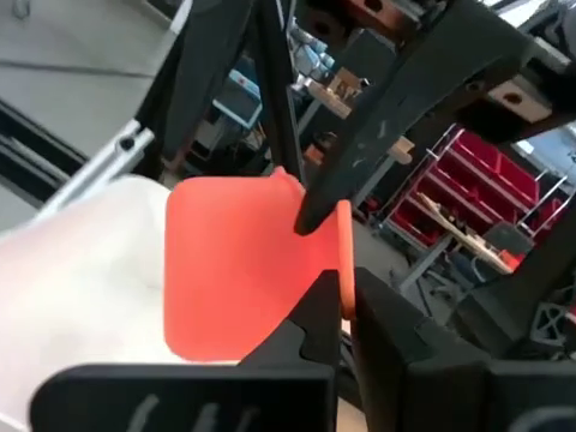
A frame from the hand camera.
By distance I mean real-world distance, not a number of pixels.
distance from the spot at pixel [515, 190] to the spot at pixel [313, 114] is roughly 2730 mm
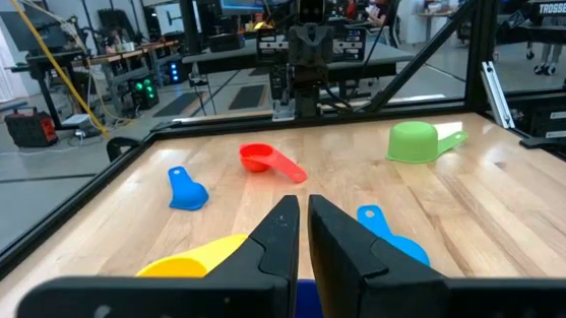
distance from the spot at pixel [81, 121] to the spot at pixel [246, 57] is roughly 3649 mm
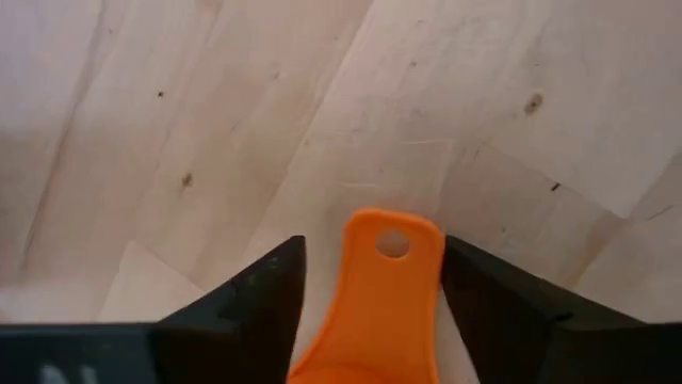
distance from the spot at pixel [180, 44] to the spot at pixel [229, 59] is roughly 18 mm
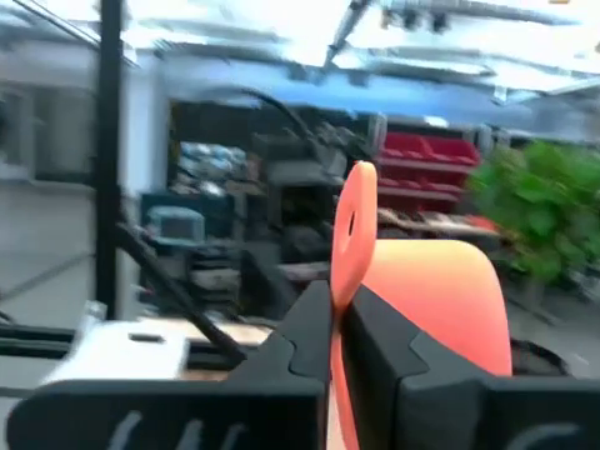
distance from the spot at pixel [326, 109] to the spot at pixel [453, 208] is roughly 1817 mm
